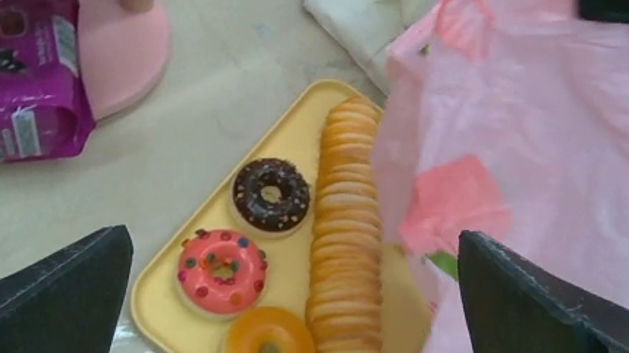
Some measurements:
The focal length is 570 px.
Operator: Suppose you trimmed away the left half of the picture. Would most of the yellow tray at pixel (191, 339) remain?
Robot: no
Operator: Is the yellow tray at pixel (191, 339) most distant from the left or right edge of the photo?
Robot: right
